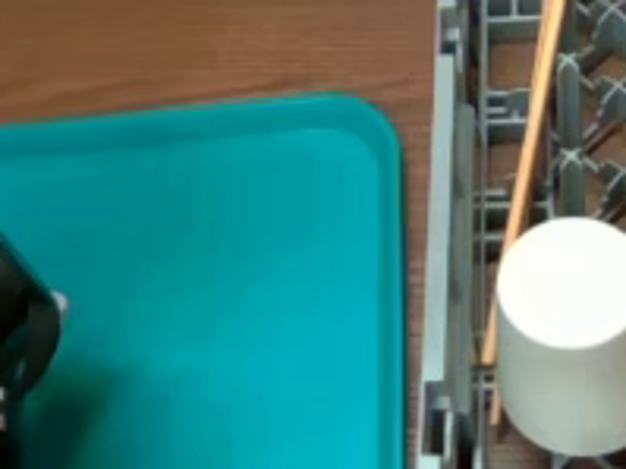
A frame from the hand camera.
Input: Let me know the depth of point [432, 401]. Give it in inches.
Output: 15.8 inches
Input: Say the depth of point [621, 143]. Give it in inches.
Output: 21.1 inches
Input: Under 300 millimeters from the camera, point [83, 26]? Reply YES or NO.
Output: NO
